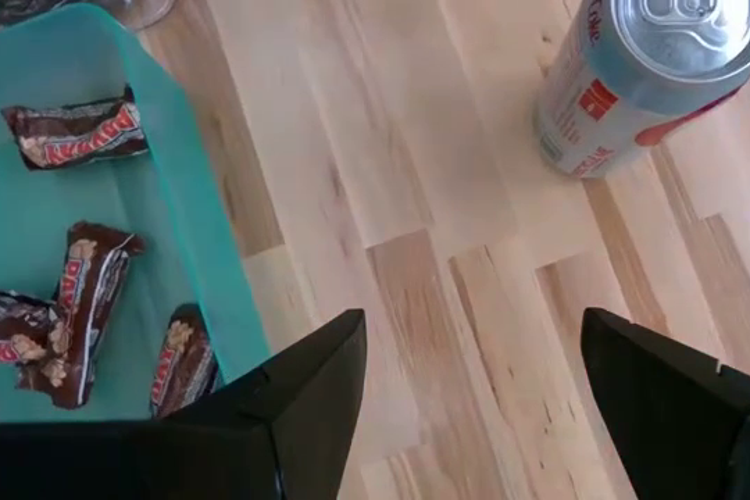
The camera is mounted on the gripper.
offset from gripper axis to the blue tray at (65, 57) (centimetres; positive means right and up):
[-21.0, +6.8]
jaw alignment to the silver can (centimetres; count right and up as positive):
[+6.1, +6.3]
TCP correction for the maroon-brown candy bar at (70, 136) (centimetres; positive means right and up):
[-22.0, +2.7]
